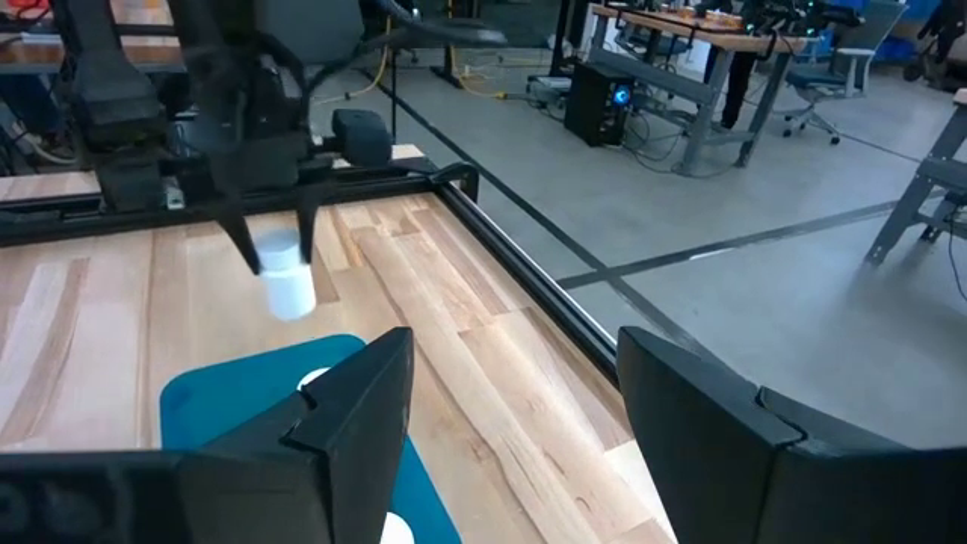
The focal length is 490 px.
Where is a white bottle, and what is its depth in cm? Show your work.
Pixel: (287, 272)
Edges: (274, 232), (298, 318)
Apparent span = sqrt((298 - 274)**2 + (318 - 232)**2) = 89 px
Actual span ~ 7.4 cm
Depth = focal length * actual span / apparent span = 490 * 7.4 / 89 = 40.7 cm
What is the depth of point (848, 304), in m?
2.176
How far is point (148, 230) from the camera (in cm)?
55.9
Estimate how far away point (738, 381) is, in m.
0.078
